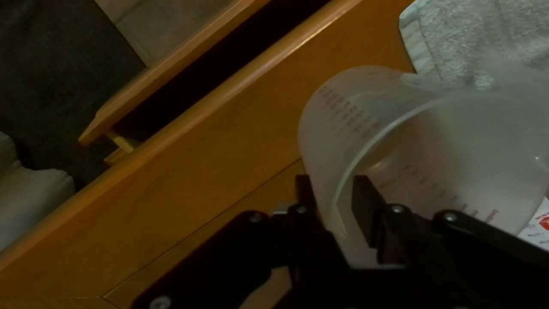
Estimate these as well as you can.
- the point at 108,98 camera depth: 107 cm.
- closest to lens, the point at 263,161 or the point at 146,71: The point at 263,161.
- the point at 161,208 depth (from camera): 28 cm.
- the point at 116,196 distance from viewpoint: 27 cm.
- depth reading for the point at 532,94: 29 cm.
